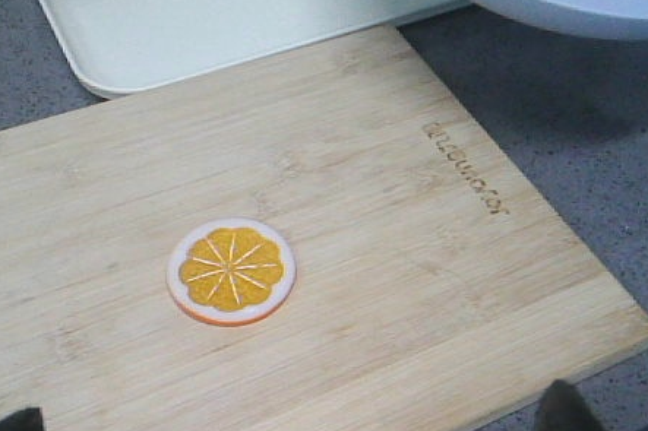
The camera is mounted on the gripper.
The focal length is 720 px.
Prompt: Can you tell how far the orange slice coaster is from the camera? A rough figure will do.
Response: 13 inches.

